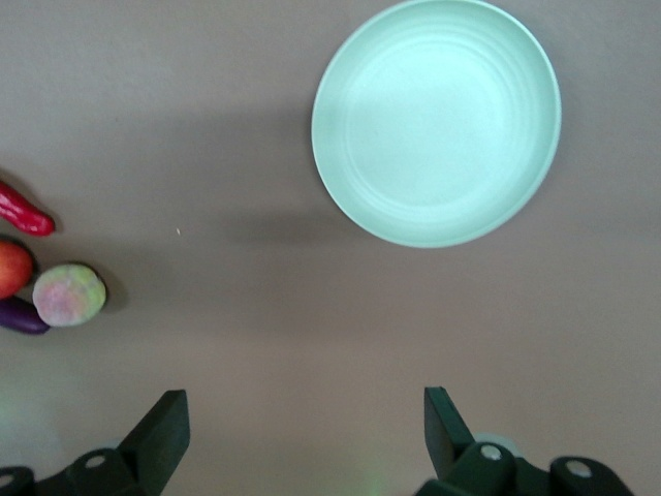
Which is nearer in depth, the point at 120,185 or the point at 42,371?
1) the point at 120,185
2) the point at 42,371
1) the point at 120,185

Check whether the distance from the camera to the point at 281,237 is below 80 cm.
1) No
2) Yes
2) Yes

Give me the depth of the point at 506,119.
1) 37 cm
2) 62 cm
1) 37 cm

